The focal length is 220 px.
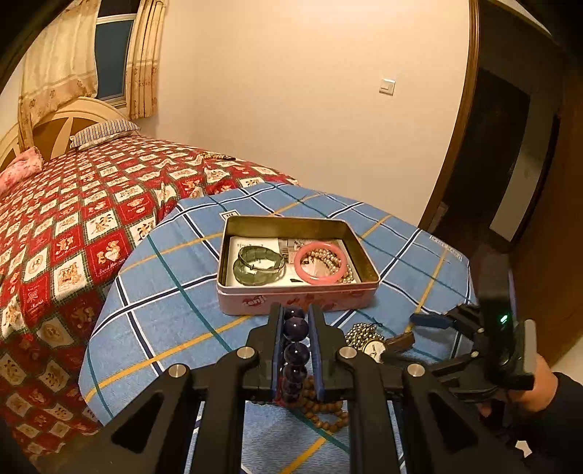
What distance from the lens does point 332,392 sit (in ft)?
0.202

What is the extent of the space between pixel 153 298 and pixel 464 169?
2111 millimetres

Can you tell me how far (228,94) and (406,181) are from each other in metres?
1.599

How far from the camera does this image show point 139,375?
0.506 ft

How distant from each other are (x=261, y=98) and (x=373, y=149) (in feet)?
3.077

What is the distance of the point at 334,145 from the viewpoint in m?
1.311

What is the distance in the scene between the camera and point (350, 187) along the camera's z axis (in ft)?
4.568

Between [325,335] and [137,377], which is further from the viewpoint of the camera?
[137,377]

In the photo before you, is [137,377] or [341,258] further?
[341,258]

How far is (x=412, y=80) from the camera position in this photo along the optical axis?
0.847m

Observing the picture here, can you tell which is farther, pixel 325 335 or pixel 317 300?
pixel 317 300

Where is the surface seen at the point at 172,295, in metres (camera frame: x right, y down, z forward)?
(-0.151, 0.055, 0.246)

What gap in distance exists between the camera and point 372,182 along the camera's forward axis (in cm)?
129.7

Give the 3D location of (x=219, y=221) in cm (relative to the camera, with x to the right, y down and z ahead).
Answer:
(-13.2, -5.2, 38.1)

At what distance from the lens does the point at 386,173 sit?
47.98 inches

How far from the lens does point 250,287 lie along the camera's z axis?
0.228 meters

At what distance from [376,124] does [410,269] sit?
111.8 cm
